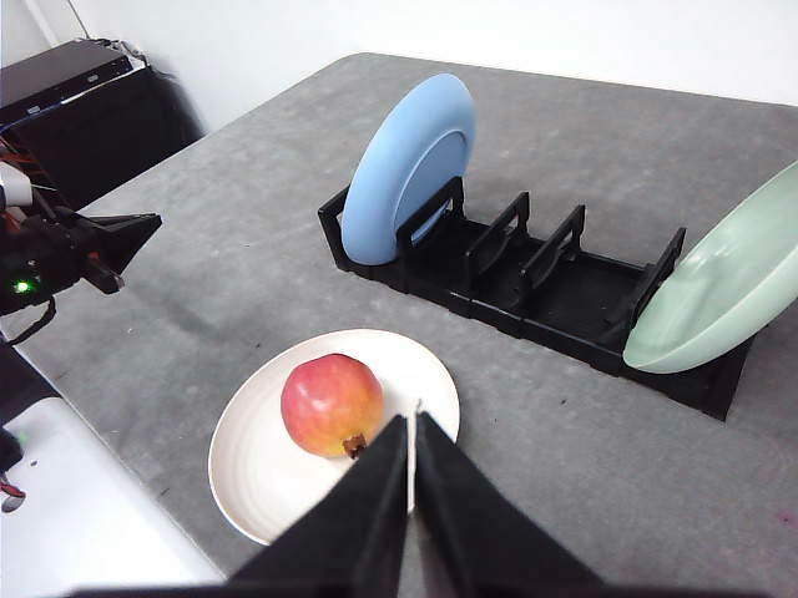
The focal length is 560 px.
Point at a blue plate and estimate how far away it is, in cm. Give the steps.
Location: (419, 148)
Opposite edges: (344, 245), (468, 92)
Apparent size = sqrt((468 - 344)**2 + (245 - 92)**2) = 197 px
Real size ~ 17.9 cm
Distance = focal length * real size / apparent size = 560 * 17.9 / 197 = 50.9 cm
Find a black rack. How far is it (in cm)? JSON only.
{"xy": [557, 295], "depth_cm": 52.7}
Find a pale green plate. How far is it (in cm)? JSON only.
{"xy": [736, 280], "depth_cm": 42.9}
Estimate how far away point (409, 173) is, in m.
0.486
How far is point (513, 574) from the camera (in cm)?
6.8
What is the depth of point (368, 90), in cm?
95.9
